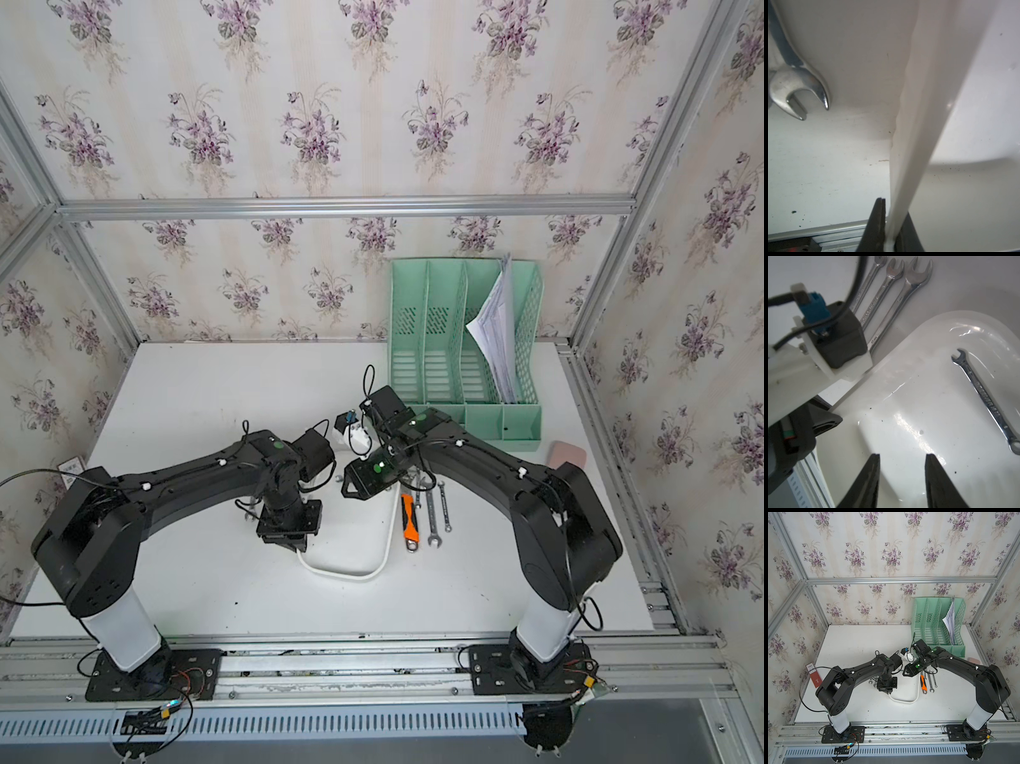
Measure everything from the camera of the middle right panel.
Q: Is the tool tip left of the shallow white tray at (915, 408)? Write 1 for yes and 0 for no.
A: 1
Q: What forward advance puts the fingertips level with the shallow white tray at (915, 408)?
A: The shallow white tray at (915, 408): 0.092 meters.
